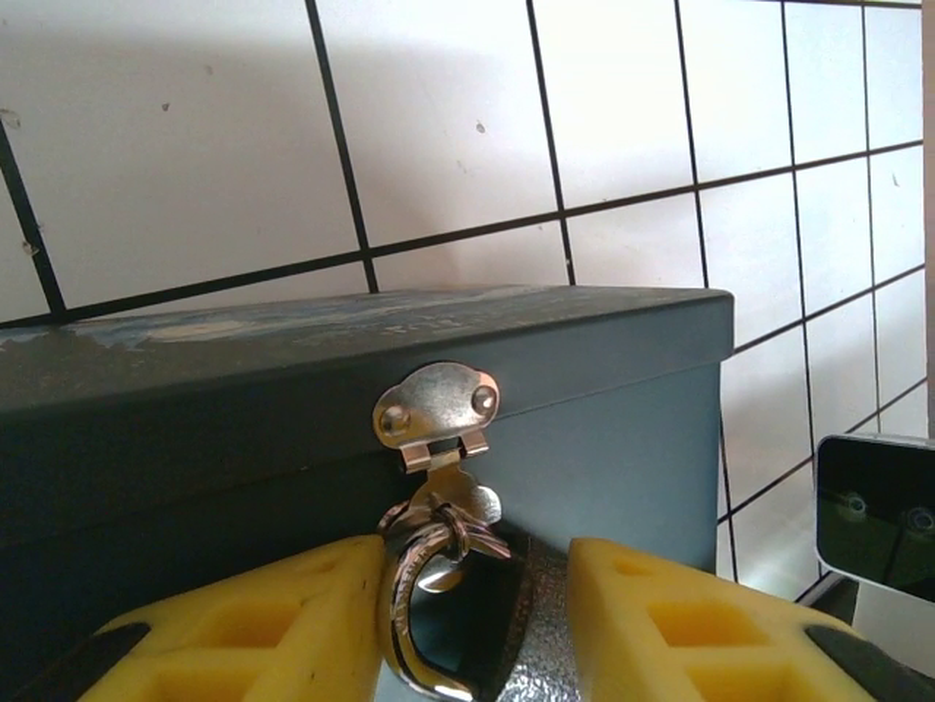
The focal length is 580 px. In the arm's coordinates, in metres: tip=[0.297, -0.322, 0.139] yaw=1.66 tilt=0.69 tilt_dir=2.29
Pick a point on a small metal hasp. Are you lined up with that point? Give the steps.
Small metal hasp: at (436, 411)
Spot straight below the gripper: (466, 560)
Gap right in the picture ≈ -0.006 m
Gap up in the picture ≈ 0.025 m
Picture right, in the arm's axes = (cos(yaw), sin(yaw)) = (cos(1.66), sin(1.66)) = (-0.089, 0.996)
Picture up, in the arm's axes = (-sin(yaw), cos(yaw)) = (-0.996, -0.089)
Move = gap right × picture right + gap up × picture up = -0.006 × (-0.089, 0.996) + 0.025 × (-0.996, -0.089) = (-0.024, -0.008) m
Target = tip + move = (0.297, -0.322) + (-0.024, -0.008) = (0.273, -0.330) m
Length of the move = √((-0.024)² + (-0.008)²) = 0.025 m
Lined up (within 0.02 m)? 0.025 ≥ 0.02, so no
